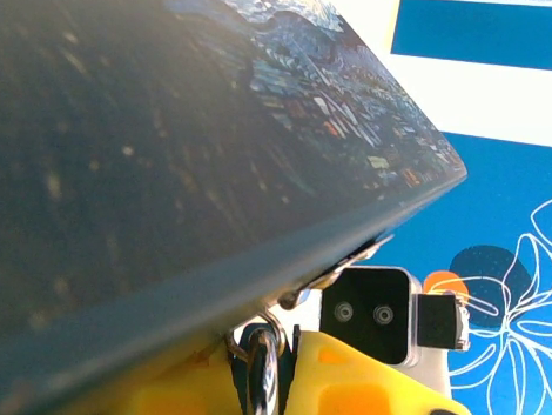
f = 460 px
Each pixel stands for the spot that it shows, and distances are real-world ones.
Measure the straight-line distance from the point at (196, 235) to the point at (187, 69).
Roughly 28 millimeters

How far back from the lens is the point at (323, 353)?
Roughly 83 millimeters

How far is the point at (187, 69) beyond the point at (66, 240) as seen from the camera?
Roughly 26 millimeters

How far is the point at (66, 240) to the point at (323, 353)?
Roughly 55 millimeters

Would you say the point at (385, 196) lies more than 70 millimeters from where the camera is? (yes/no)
Yes

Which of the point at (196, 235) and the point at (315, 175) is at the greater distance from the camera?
The point at (315, 175)

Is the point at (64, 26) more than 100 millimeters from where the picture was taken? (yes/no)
No

